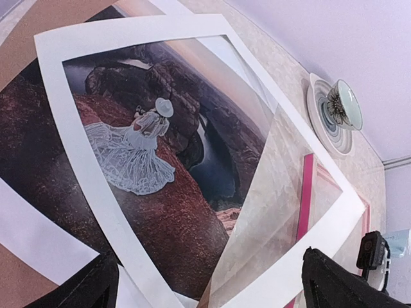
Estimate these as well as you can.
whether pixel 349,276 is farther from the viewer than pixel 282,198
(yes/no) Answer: No.
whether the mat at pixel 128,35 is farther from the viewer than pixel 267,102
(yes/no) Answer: No.
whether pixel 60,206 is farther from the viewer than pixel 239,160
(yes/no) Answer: No.
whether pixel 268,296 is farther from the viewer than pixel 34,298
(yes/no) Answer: Yes.
